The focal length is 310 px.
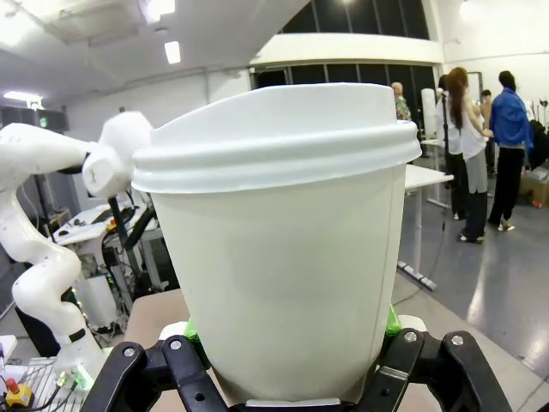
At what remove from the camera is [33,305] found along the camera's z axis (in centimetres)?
59.2

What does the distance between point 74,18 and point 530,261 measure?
4.480 meters

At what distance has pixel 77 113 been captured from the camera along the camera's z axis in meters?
5.448

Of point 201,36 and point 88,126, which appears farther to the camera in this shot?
point 88,126

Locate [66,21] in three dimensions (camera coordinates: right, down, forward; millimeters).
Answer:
(-1820, -1686, 1905)

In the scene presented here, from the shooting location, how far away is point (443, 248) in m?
2.613

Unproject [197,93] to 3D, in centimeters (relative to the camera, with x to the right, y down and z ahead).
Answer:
(-156.6, -244.2, 591.5)

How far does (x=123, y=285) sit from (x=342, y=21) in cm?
635.2

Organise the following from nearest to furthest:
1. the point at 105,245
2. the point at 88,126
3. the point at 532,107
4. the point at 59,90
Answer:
the point at 105,245
the point at 532,107
the point at 59,90
the point at 88,126

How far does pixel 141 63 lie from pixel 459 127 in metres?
4.602

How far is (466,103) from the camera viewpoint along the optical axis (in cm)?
233.2

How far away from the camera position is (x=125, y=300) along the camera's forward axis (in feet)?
7.610

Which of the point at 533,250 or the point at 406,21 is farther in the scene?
the point at 406,21

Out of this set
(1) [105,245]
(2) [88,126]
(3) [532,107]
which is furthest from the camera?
(2) [88,126]

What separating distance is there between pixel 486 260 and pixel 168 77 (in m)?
6.162

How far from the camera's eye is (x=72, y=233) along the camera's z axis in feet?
7.047

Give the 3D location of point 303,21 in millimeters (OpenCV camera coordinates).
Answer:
(587, -3938, 5555)

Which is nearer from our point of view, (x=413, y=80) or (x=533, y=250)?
(x=533, y=250)

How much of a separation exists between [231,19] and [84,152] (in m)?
3.390

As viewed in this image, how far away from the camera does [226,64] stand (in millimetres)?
5688

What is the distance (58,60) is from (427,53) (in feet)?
23.972

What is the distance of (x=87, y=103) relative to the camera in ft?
17.868

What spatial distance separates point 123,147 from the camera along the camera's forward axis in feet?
1.694
